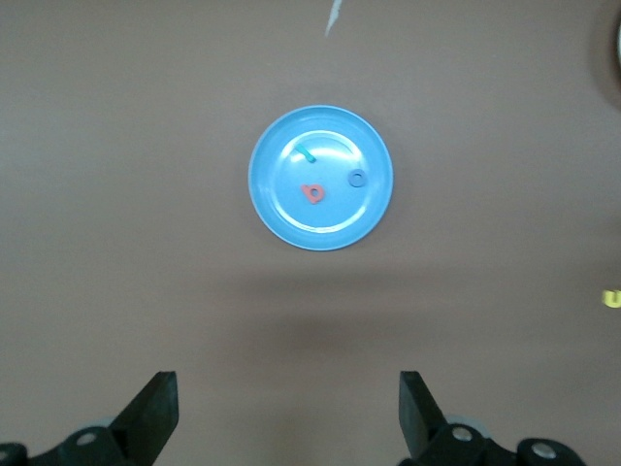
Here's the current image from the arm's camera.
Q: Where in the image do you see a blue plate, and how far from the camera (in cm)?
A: column 280, row 218, 53.7 cm
